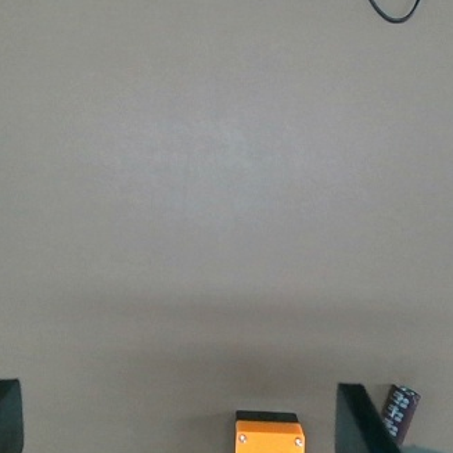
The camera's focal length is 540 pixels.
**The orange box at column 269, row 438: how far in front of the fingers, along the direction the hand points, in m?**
0.37

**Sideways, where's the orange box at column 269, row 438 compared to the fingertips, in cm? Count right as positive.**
+7

